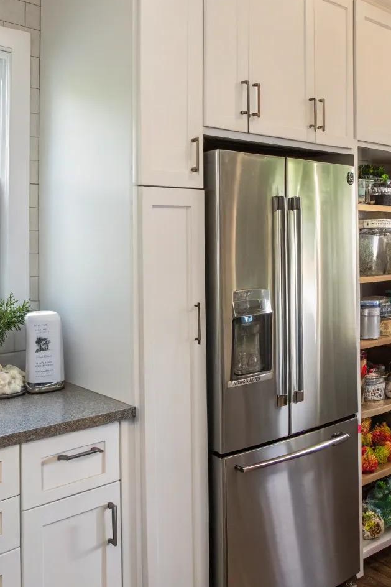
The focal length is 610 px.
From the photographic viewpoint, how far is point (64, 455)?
1868 mm

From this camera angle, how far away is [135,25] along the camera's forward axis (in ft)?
6.00

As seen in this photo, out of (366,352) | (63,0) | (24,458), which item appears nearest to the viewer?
(24,458)

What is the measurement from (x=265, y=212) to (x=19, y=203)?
94 centimetres

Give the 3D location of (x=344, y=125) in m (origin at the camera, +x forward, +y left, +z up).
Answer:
(2.54, -0.64, 0.72)

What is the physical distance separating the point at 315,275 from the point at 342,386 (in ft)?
1.59

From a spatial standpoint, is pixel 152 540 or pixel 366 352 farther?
pixel 366 352

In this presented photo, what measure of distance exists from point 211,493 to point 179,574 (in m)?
0.26

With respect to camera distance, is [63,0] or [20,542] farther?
[63,0]

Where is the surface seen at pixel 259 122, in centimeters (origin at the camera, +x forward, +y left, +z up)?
(216, -23, 62)

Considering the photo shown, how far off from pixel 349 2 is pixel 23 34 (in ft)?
4.52

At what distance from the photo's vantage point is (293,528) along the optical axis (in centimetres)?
233

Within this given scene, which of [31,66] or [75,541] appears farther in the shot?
[31,66]

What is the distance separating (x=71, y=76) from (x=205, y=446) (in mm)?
1380

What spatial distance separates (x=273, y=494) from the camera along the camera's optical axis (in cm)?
224

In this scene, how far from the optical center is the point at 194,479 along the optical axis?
82.4 inches

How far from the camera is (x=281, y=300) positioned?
2212 mm

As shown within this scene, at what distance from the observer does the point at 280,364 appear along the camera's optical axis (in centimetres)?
222

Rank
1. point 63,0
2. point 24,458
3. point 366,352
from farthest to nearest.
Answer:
point 366,352
point 63,0
point 24,458

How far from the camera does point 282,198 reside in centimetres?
218

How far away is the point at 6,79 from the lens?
2.27 meters

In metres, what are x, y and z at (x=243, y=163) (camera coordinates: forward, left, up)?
(2.05, -0.17, 0.44)

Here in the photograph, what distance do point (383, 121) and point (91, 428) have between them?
1871mm
